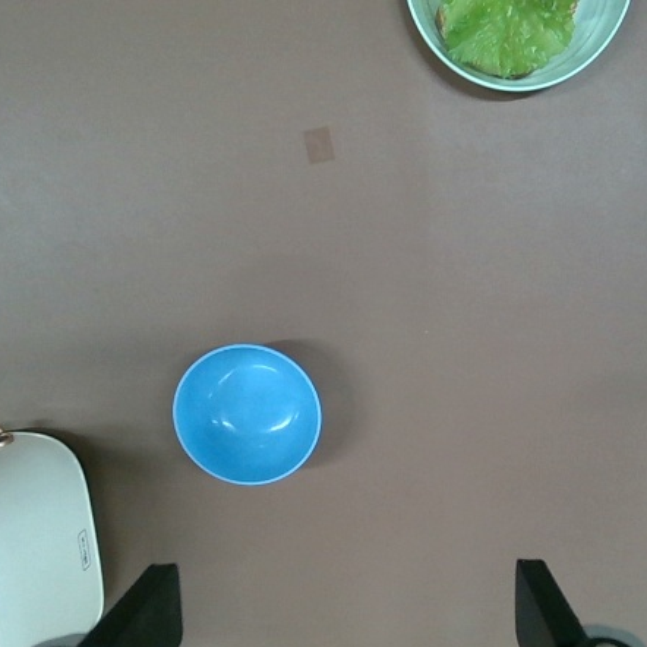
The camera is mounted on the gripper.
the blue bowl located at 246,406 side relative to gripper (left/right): Left
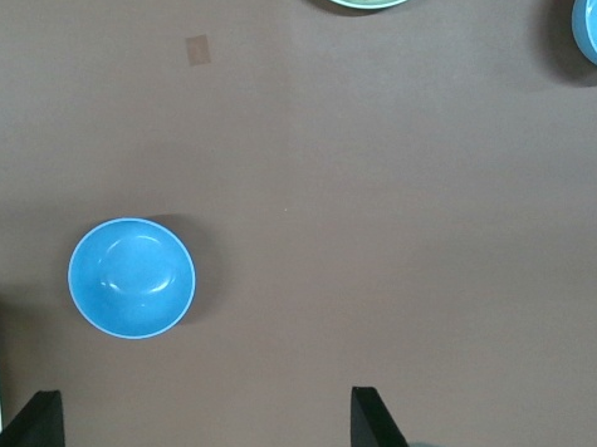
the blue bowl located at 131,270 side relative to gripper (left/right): Left
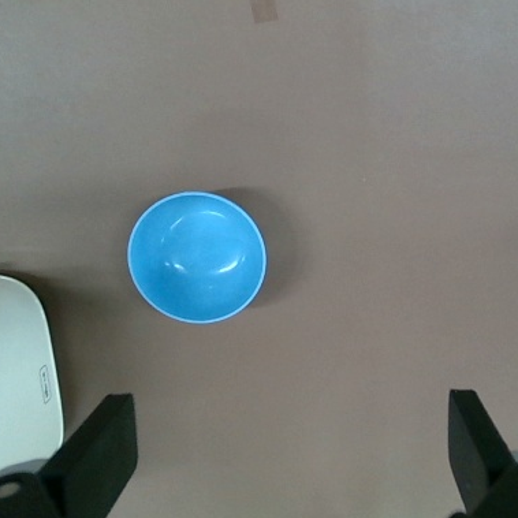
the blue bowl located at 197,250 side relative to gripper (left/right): Left
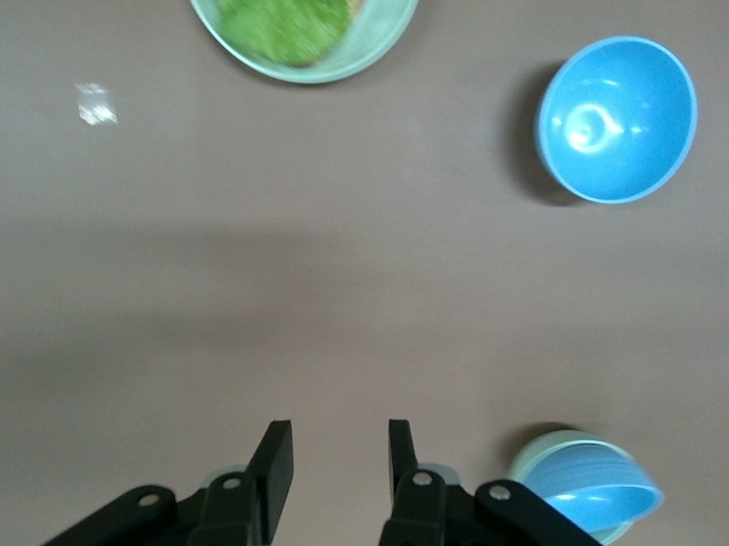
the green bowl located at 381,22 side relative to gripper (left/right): Right
